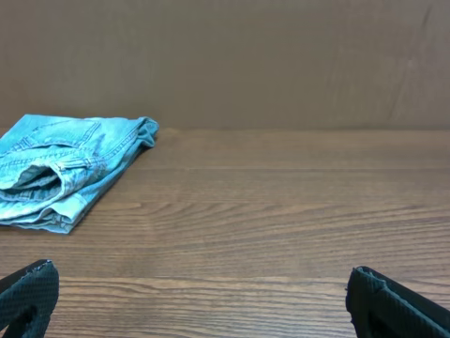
Prompt: How far ahead of your fingertips is the fabric near (30, 186), counting only the way the gripper faces, in inches? Leave out the unit.
Response: 9.6

Prompt: left or right to line up w/ the fabric near (30, 186)?
Response: left

